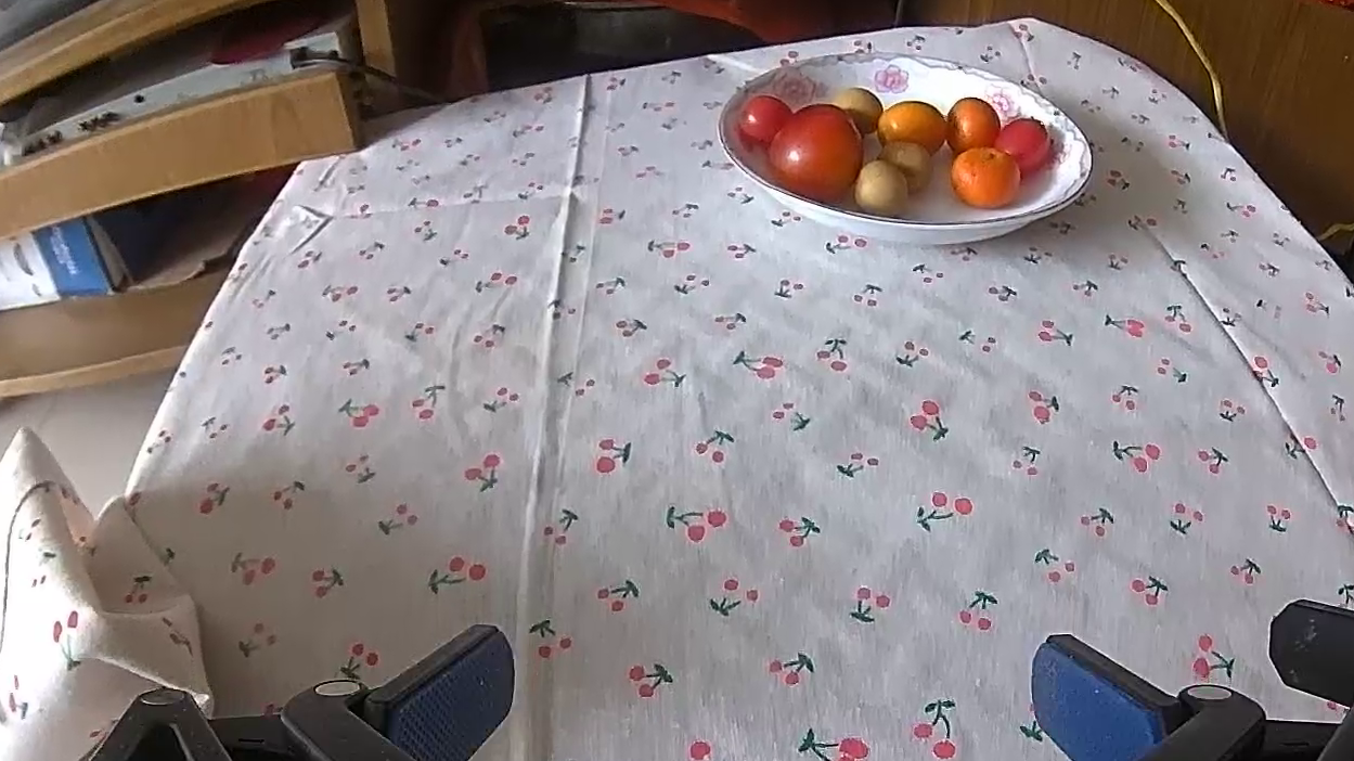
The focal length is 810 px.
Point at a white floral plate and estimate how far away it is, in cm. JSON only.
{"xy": [1006, 97], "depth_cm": 40.7}
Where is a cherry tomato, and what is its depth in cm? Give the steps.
Location: (813, 155)
Opposite edges: (778, 131), (858, 171)
Size in pixels = sqrt((858 - 778)^2 + (171 - 131)^2) = 89 px
Actual size ≈ 4.1 cm
Distance from the camera = focal length * actual size / size in pixels = 810 * 4.1 / 89 = 37.3 cm
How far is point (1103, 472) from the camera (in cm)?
27.2
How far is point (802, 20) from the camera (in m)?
0.523
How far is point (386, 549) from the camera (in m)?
0.248
